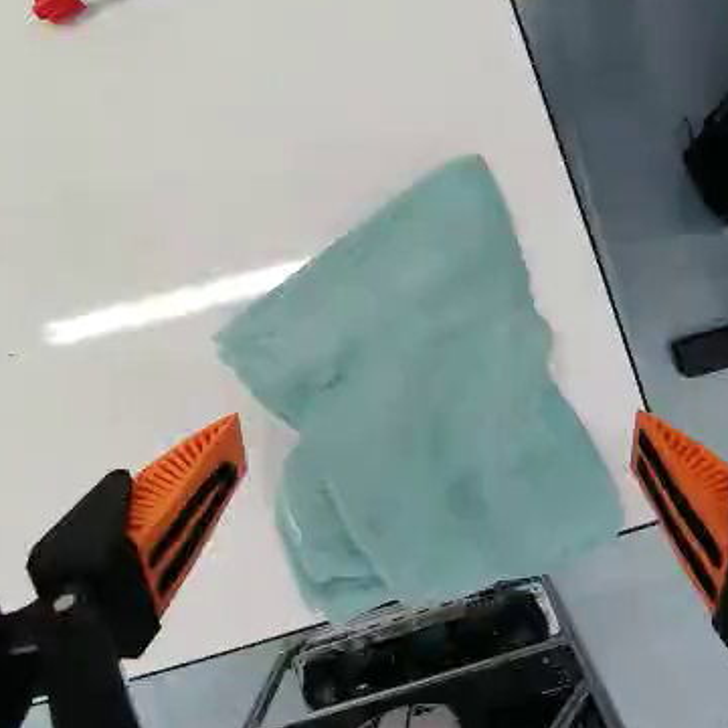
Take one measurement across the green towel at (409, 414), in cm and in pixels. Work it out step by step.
Physical size ≈ 21.5 cm
Opposite edges: (341, 239), (477, 587)
Size in pixels = √((477 − 341)² + (587 − 239)²) = 374 px
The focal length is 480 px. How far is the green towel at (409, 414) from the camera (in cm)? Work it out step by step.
Distance from the camera = focal length × physical size / size in pixels = 480 × 21.5 / 374 = 27.6 cm
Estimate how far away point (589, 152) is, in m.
1.107
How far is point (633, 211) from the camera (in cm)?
109.8
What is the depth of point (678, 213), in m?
1.098
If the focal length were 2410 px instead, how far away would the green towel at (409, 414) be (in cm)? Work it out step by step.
Distance from the camera = focal length × physical size / size in pixels = 2410 × 21.5 / 374 = 138.5 cm
